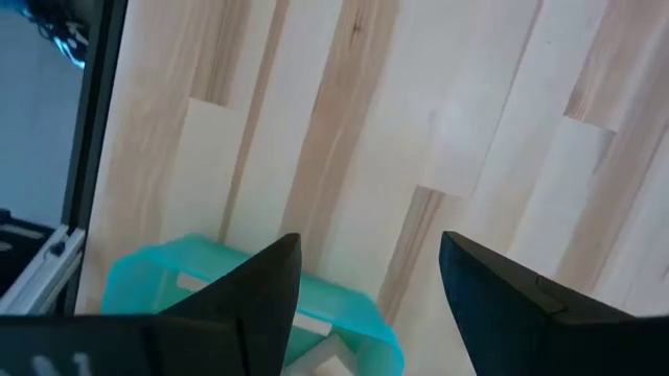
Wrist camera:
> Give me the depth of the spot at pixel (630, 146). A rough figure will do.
Approximately 25 centimeters.
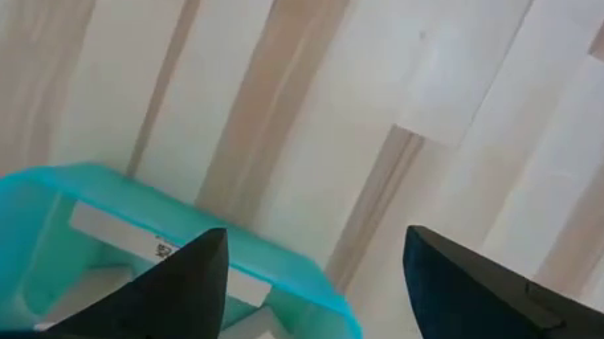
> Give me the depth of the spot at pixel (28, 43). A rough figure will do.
Approximately 22 centimeters.
